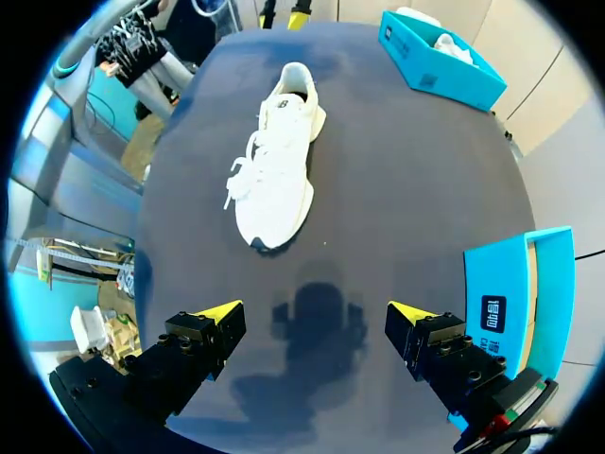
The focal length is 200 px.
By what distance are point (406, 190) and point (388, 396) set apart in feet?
1.16

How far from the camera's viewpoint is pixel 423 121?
1.112 ft

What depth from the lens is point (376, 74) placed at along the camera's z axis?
0.38 meters

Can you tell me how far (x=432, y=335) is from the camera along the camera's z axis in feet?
0.21

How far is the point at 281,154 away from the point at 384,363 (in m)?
0.34

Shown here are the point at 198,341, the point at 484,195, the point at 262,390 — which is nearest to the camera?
the point at 198,341

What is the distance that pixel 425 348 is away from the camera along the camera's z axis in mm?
63

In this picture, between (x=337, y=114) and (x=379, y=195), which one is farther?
(x=337, y=114)

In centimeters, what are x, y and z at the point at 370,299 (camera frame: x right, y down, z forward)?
(7.8, 9.6, 26.9)

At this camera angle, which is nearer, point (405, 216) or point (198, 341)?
point (198, 341)

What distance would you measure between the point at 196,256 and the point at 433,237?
0.39 m

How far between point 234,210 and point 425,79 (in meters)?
0.52

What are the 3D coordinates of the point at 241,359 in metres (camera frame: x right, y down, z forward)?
(-0.117, 0.201, 0.251)

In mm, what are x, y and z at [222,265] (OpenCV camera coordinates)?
(-146, 51, 284)

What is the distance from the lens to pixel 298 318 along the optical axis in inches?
10.47

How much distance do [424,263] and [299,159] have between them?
24.4cm

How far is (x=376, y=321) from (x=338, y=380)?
0.370ft

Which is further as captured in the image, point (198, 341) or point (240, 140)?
point (240, 140)

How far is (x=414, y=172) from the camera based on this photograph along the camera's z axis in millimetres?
311

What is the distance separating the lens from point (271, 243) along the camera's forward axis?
0.25m

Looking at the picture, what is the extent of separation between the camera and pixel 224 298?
273 mm

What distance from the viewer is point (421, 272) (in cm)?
27.4

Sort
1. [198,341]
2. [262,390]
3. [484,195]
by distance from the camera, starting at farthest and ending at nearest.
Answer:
[484,195], [262,390], [198,341]
